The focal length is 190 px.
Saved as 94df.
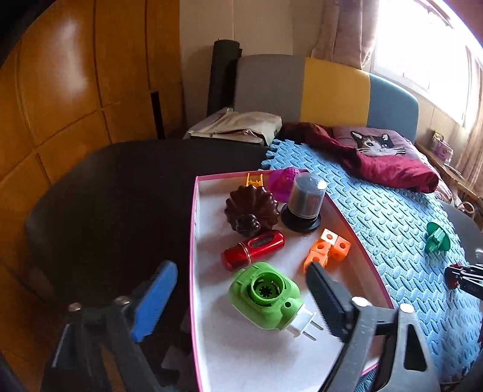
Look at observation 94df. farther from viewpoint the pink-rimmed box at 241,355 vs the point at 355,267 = point at 355,267
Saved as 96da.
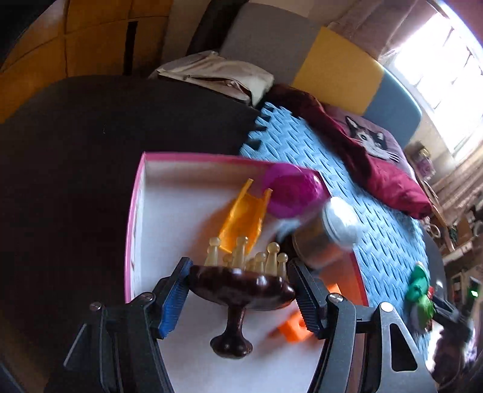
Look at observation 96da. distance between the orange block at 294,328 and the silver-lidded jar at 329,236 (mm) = 71
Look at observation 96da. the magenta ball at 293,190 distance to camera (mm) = 155
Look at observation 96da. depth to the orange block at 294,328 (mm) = 110
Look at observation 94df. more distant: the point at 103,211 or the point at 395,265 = point at 103,211
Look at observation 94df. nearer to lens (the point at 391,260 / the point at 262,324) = point at 262,324
